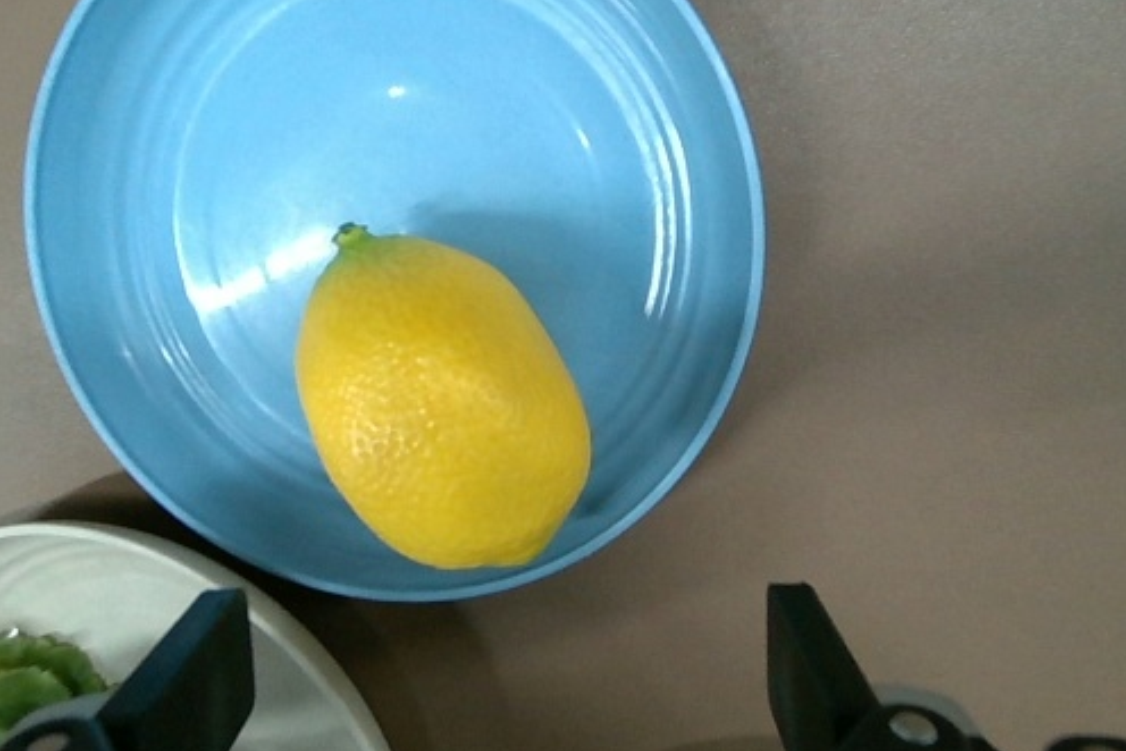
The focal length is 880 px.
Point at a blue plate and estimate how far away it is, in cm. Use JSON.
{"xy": [407, 3], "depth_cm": 23.3}
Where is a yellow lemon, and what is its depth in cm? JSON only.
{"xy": [443, 398], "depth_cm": 19.0}
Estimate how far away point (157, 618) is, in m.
0.27
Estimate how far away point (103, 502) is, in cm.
27.9
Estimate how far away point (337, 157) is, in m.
0.24
